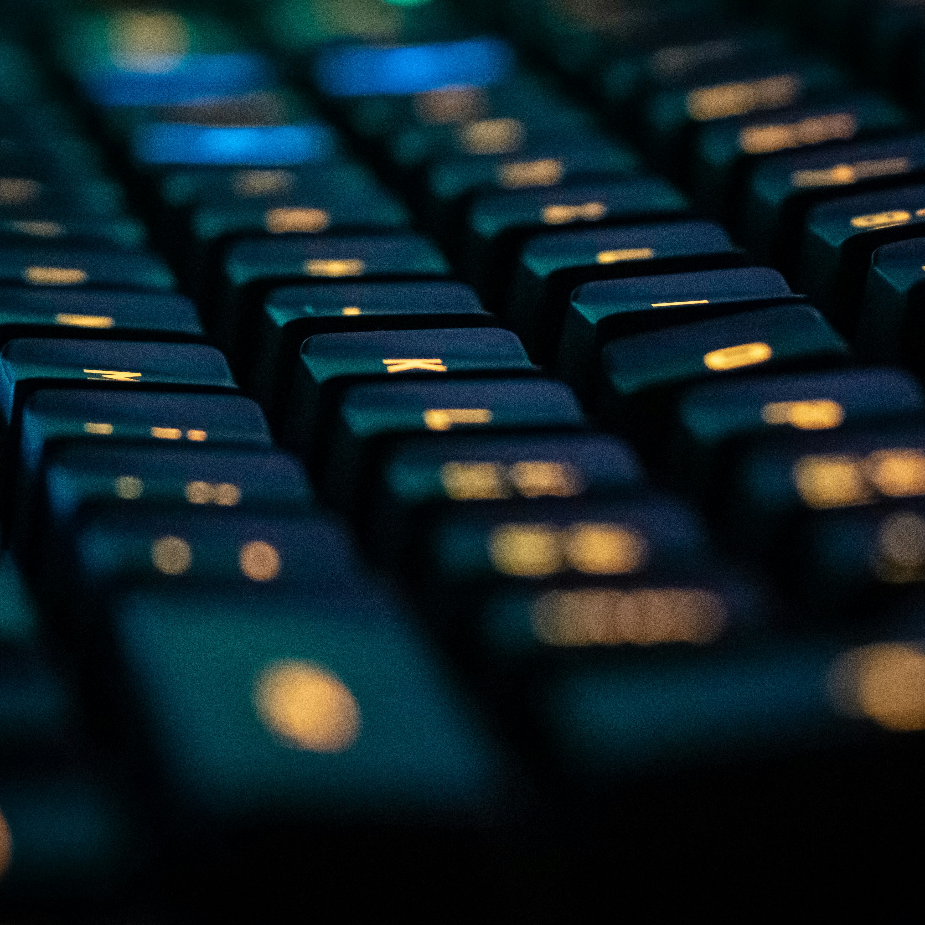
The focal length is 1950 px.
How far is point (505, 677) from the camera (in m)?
0.10
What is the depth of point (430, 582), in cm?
11.0
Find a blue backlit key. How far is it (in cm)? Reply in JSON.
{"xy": [602, 262], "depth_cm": 13.4}
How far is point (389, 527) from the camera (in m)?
0.11
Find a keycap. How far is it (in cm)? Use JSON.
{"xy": [854, 714], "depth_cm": 9.9}
